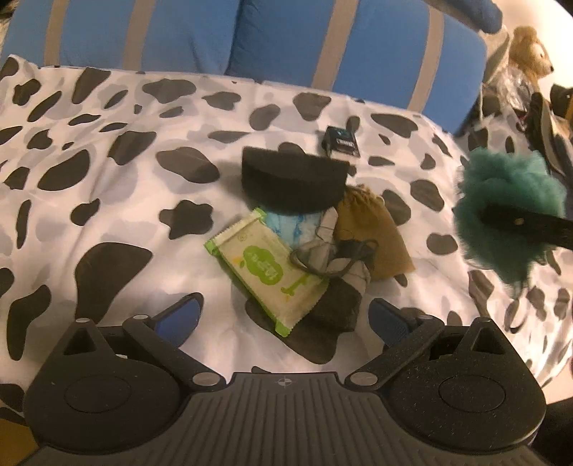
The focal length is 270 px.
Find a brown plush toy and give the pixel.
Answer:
[530,54]

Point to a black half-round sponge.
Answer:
[294, 183]

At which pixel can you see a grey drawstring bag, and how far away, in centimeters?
(333, 251), 25.6 centimeters

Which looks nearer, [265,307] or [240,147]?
[265,307]

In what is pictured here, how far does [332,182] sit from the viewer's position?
0.283 metres

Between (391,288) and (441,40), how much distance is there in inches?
21.88

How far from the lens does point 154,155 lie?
0.288m

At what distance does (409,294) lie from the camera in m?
0.274

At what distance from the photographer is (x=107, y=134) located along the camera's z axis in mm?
311

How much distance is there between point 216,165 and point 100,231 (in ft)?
0.538

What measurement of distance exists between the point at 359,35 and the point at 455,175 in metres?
0.336

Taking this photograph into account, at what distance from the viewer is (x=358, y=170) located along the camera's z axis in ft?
1.290

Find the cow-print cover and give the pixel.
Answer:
(107, 179)

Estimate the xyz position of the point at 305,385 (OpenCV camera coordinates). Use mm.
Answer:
(5, 35, 57)

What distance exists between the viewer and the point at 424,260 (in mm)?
310

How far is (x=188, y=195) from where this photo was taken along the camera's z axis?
28.7 cm

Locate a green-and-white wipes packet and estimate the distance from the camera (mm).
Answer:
[265, 272], 230 mm

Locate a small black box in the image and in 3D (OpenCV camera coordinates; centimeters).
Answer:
[342, 142], at (9.2, -15.4, 39.7)

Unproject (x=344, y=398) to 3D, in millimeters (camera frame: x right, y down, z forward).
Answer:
(14, 36, 52)

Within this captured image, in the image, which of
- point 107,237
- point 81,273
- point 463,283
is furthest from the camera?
point 463,283

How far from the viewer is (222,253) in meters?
0.241

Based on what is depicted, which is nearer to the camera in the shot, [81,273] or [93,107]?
[81,273]

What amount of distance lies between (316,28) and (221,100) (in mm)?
233
